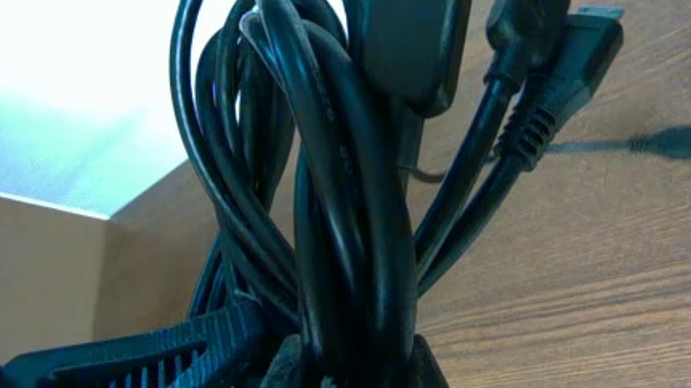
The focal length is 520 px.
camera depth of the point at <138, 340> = 14 cm
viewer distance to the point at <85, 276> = 103 cm
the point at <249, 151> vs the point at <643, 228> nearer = the point at <249, 151>
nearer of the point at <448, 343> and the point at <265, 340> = the point at <265, 340>
